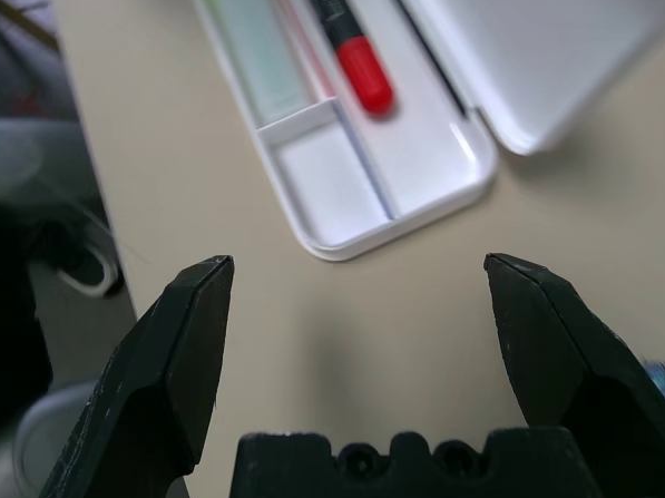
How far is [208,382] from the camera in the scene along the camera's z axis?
0.317 ft

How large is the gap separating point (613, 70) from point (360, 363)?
12.5 centimetres

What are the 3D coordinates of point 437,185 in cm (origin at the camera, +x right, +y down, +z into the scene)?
(4.3, -2.6, 17.9)

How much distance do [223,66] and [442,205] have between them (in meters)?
0.12

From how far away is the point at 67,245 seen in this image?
0.94 m

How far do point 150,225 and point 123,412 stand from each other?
0.14 metres

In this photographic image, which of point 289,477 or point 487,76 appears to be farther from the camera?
point 487,76

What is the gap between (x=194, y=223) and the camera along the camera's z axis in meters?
0.19

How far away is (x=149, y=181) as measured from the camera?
19.9 cm

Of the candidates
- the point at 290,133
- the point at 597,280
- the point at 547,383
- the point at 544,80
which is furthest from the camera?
the point at 290,133

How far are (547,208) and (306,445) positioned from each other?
0.504 ft

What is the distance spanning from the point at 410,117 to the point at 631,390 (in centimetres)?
14.1

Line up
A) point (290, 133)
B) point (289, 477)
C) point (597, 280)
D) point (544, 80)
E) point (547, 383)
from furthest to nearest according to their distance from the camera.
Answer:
point (290, 133)
point (597, 280)
point (544, 80)
point (547, 383)
point (289, 477)

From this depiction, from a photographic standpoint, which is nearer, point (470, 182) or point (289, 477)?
point (289, 477)

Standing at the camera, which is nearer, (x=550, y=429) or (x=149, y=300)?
(x=550, y=429)

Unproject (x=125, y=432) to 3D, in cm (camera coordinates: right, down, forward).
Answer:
(-3.3, 2.9, 6.9)

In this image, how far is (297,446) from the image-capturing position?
0.06m

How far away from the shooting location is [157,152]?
0.20 meters

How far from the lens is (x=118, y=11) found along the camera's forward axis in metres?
0.22

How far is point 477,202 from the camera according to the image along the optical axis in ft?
0.59

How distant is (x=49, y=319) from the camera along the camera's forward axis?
963 mm

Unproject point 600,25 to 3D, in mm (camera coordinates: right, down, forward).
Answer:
(72, -60, 116)

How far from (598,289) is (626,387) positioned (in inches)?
4.31
